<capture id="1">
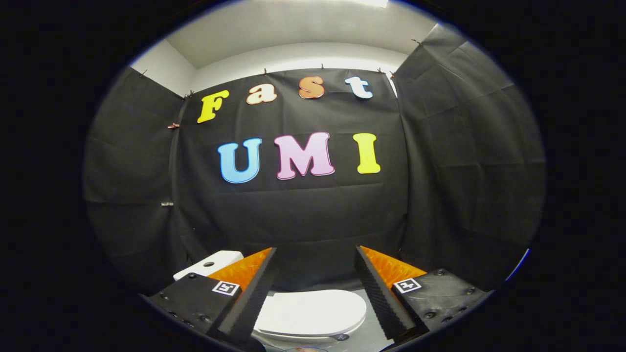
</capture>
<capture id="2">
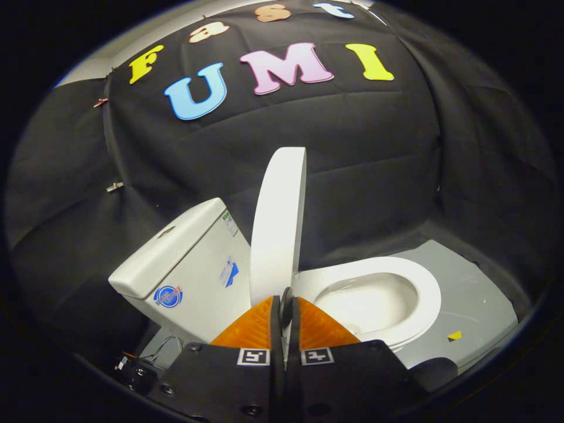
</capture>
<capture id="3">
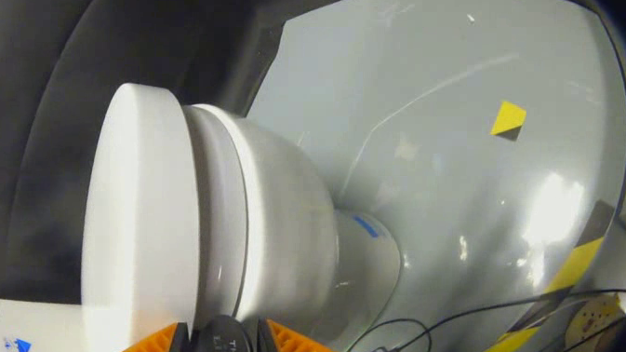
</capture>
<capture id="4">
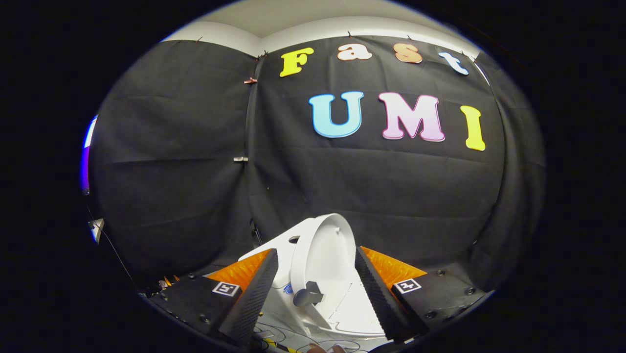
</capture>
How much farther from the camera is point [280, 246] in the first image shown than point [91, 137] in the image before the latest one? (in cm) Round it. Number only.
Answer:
29
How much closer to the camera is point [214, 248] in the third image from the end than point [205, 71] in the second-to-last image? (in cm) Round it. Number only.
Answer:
40
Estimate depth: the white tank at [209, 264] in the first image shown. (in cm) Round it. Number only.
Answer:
43
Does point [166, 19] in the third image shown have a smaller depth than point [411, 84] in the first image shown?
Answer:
yes
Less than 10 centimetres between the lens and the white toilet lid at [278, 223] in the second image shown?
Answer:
no
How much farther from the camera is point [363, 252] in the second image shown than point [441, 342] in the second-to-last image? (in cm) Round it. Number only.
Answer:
64
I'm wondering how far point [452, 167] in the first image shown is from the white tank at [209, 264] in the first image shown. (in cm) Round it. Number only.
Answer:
129
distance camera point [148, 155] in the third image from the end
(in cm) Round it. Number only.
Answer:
79
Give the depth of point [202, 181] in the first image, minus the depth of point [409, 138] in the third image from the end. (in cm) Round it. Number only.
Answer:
20
